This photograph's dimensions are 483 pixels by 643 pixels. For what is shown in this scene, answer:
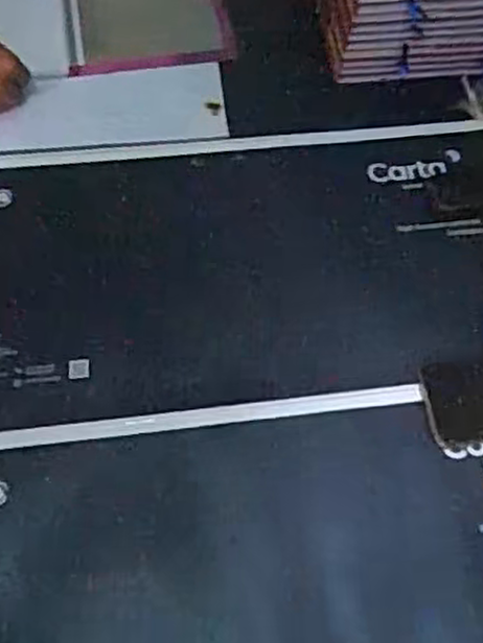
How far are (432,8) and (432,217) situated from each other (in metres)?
0.231

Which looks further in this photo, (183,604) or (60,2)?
(60,2)

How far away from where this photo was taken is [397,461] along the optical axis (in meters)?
0.665

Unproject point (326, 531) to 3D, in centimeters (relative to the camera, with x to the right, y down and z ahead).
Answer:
(7.2, 17.5, 64.9)

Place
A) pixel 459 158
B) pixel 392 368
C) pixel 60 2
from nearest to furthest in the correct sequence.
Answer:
pixel 392 368
pixel 459 158
pixel 60 2

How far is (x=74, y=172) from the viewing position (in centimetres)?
79.5

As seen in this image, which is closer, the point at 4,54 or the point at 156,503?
the point at 156,503

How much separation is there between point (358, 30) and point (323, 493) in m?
0.492

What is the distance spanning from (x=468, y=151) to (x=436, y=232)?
0.107 m

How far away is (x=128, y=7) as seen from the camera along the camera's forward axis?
41.51 inches

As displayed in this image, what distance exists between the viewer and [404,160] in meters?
0.822

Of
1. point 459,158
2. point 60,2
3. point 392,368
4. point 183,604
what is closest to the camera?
point 183,604

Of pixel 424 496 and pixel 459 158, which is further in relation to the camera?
pixel 459 158

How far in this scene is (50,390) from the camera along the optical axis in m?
0.673

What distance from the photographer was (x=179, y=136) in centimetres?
80.6

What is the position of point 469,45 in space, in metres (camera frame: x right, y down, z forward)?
(0.266, -0.321, 0.852)

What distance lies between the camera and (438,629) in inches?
24.43

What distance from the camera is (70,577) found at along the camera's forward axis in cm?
62.9

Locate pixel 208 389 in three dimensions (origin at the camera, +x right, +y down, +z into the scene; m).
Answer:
(-0.029, 0.060, 0.688)

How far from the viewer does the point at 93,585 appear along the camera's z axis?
0.631 meters

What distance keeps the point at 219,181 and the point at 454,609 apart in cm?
46.6

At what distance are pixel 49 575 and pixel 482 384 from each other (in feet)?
1.411

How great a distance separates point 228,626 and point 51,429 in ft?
0.711
